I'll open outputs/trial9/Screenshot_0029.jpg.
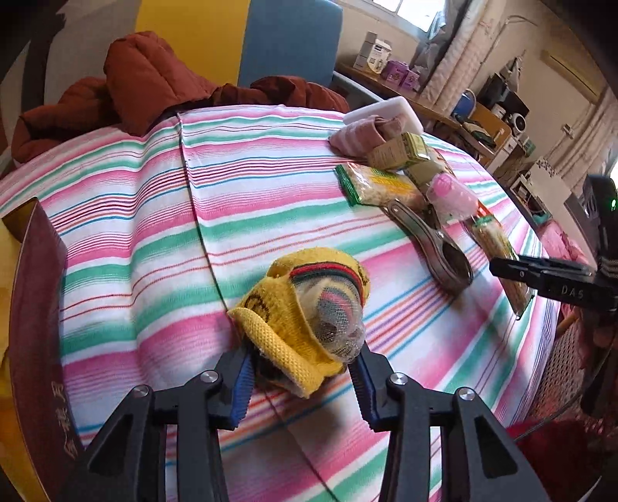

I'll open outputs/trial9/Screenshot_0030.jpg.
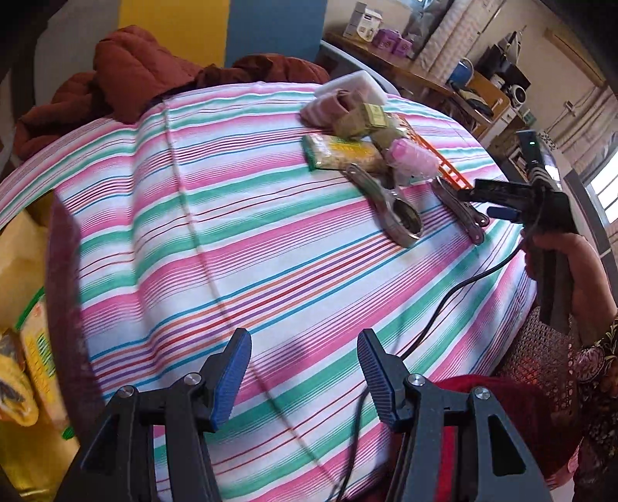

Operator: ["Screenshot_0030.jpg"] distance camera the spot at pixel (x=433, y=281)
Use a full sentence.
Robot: In camera coordinates, the spot at pixel (x=433, y=281) has a depth of 8.6 in.
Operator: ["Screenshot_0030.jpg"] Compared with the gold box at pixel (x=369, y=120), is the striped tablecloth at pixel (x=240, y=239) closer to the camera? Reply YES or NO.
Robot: YES
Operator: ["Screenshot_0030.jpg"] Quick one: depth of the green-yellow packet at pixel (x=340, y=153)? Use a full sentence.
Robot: The camera sees the green-yellow packet at pixel (x=340, y=153) at a depth of 9.5 in.
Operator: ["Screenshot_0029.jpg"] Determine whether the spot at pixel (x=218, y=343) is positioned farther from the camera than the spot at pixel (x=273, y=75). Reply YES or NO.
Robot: NO
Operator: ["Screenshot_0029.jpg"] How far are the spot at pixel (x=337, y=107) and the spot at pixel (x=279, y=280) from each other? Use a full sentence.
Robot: From the spot at pixel (x=337, y=107) to the spot at pixel (x=279, y=280) it is 18.7 in.
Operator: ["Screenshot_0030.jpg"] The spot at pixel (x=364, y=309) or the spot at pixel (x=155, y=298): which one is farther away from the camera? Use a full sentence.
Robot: Depth comparison of the spot at pixel (x=364, y=309) and the spot at pixel (x=155, y=298): the farther is the spot at pixel (x=364, y=309).
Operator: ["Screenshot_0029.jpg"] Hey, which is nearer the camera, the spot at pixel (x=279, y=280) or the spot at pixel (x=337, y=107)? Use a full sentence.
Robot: Comparing the spot at pixel (x=279, y=280) with the spot at pixel (x=337, y=107), the nearer to the camera is the spot at pixel (x=279, y=280).
